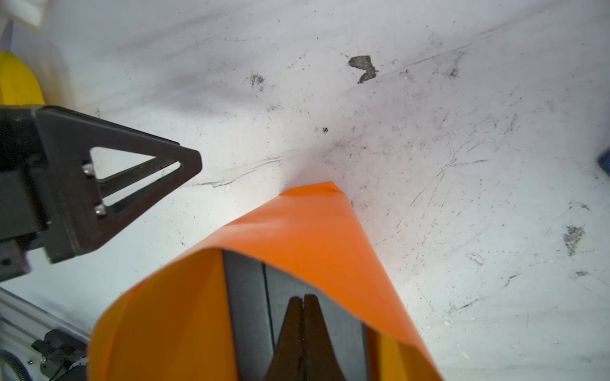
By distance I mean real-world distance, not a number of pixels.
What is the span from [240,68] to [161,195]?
181 mm

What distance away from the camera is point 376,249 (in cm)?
23.8

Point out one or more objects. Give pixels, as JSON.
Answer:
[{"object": "box", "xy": [251, 297]}, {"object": "paper", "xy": [297, 224]}]

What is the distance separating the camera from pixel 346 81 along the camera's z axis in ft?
0.770

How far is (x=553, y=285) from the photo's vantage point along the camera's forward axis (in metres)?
0.208

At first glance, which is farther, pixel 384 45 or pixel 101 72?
pixel 101 72

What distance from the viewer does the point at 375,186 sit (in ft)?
0.771

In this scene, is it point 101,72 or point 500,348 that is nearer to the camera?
point 500,348

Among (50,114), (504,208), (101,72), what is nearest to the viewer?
(50,114)

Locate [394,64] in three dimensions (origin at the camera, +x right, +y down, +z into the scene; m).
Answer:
(0.098, -0.117, 0.225)

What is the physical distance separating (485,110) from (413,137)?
0.225 ft

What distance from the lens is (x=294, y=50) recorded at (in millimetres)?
244

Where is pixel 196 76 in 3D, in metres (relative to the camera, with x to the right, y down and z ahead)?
(-0.132, -0.127, 0.269)

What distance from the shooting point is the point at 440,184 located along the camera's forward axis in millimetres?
223

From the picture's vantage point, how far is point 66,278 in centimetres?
33.0

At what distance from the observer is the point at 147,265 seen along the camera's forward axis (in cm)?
29.9

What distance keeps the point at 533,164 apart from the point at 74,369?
607 millimetres

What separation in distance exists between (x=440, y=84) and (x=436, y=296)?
20.7 centimetres
